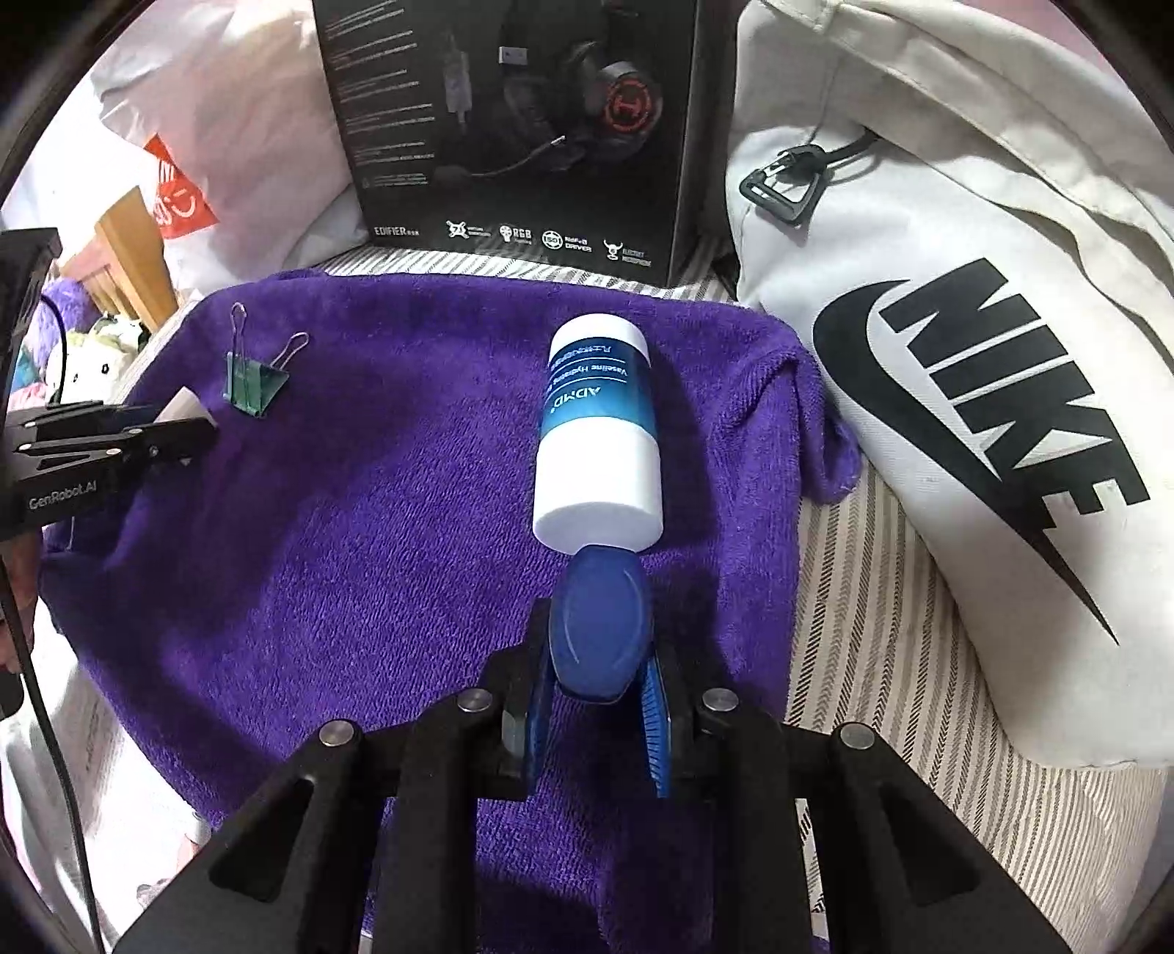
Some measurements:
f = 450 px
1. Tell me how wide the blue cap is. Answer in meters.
0.022 m.
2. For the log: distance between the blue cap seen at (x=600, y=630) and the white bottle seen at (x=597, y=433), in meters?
0.051 m.
